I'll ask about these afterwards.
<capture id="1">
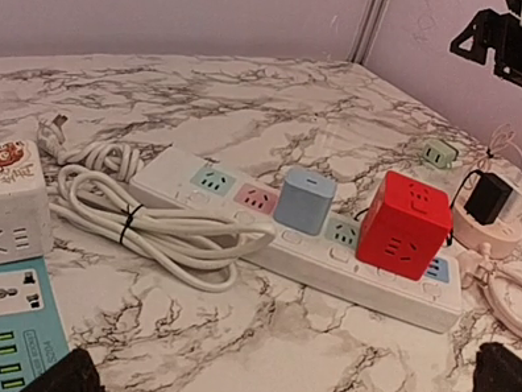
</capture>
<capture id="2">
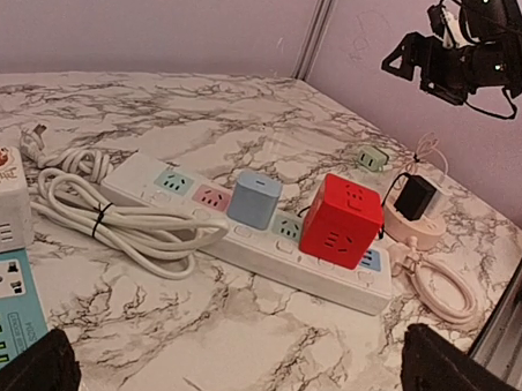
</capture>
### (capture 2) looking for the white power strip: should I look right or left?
Left.

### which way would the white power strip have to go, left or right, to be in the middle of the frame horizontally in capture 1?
Right.

